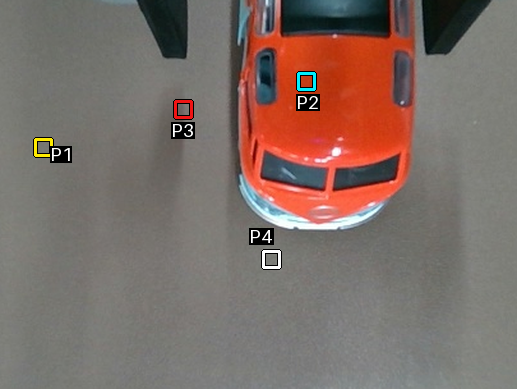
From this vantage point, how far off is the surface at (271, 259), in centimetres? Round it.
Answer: 17 centimeters
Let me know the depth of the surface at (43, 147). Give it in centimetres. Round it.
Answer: 18 centimeters
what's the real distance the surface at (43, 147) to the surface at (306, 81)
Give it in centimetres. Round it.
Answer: 10 centimeters
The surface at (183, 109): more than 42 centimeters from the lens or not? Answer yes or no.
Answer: No
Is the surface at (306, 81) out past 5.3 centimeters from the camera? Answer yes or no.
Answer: Yes
